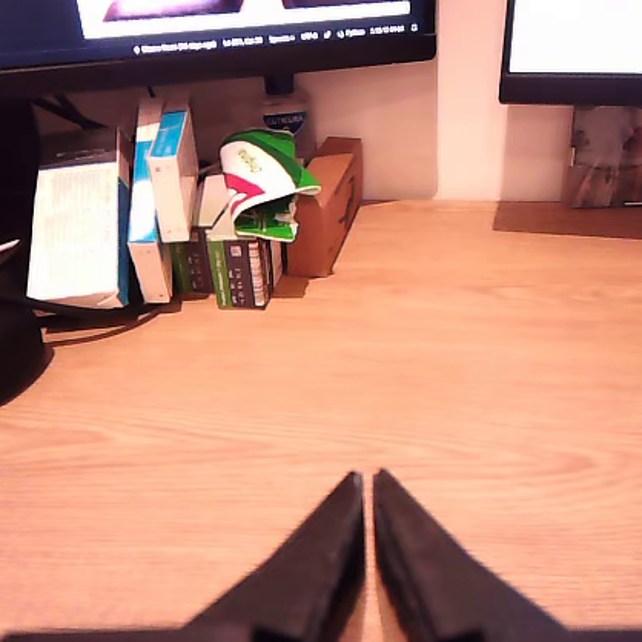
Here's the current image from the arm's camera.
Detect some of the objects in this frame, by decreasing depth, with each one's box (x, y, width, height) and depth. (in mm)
1. brown cardboard box: [287, 137, 75, 141], 453 mm
2. white and blue box: [28, 129, 103, 180], 426 mm
3. green and white packet: [233, 197, 65, 46], 418 mm
4. white and blue box: [129, 98, 45, 206], 401 mm
5. white and blue box: [147, 106, 51, 137], 387 mm

